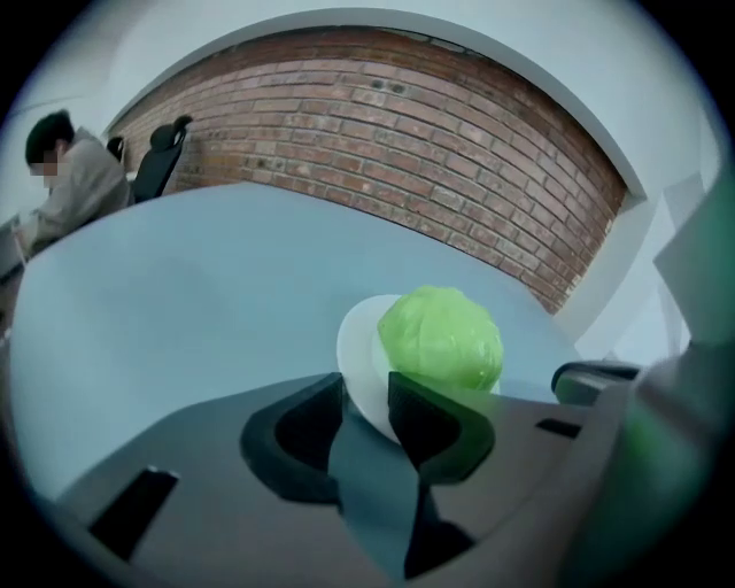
Operator: Which has more distance from the camera: point <488, 246> or the cabbage located at <442, 337>?
Robot: Point <488, 246>.
Operator: How far does the camera sit from point <325, 276>, in m?
Robot: 0.215 m.
Operator: Has point <318, 225> got more than 0.2 m of space between it and the camera? (yes/no)
Robot: Yes.
